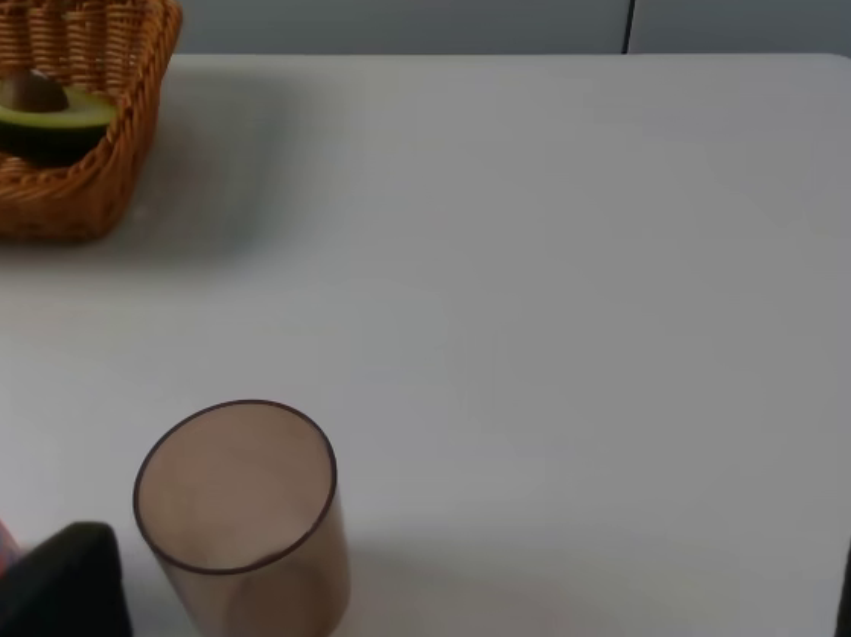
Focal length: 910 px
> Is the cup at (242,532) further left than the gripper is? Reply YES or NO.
YES
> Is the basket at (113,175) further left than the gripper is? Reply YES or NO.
YES
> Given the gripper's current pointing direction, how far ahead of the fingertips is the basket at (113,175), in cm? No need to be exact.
38 cm
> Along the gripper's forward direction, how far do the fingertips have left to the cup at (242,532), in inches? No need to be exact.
9 in
